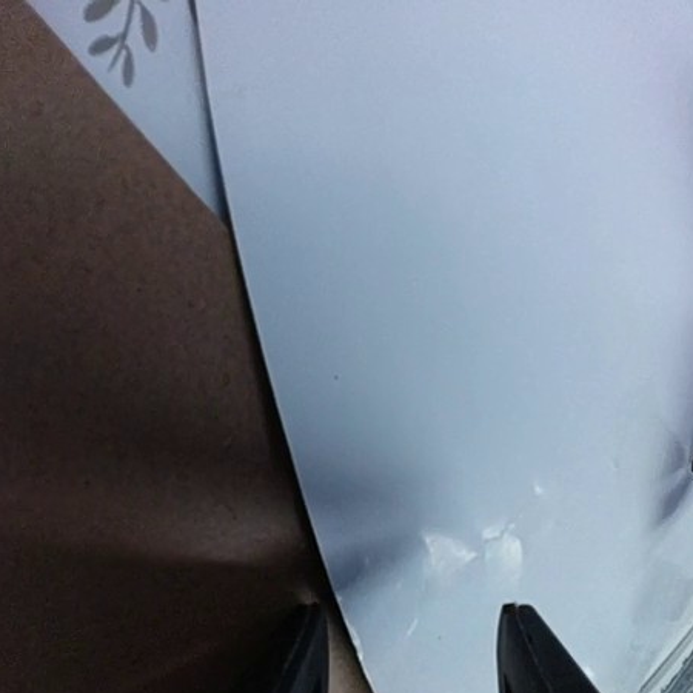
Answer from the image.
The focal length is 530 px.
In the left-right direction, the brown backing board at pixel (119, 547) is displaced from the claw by 0.05 meters to the left.
